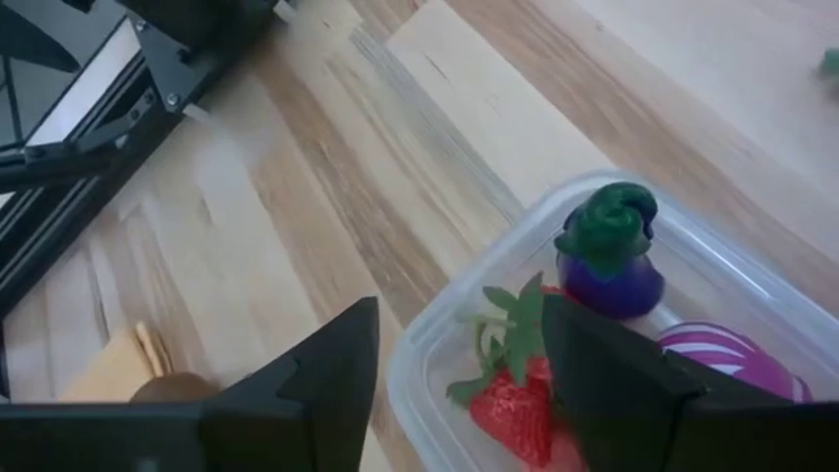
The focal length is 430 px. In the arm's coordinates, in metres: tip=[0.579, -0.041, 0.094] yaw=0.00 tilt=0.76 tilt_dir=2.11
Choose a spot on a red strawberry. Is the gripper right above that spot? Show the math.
Red strawberry: at (511, 408)
Where the gripper would land: (512, 324)
Error right in the picture ≈ -0.003 m
Error up in the picture ≈ -0.029 m
Picture right, in the arm's axes = (cos(yaw), sin(yaw)) = (cos(0.00), sin(0.00)) = (1.000, 0.000)
Picture up, in the arm's axes = (-sin(yaw), cos(yaw)) = (0.000, 1.000)
Move = error right × picture right + error up × picture up = -0.003 × (1.000, 0.000) + (-0.029) × (0.000, 1.000) = (-0.003, -0.029) m
New position = tip + move = (0.579, -0.041) + (-0.003, -0.029) = (0.576, -0.070) m
Length of the move = √((-0.003)² + (-0.029)²) = 0.029 m
Lined up (within 0.02 m)? 0.029 ≥ 0.02, so no
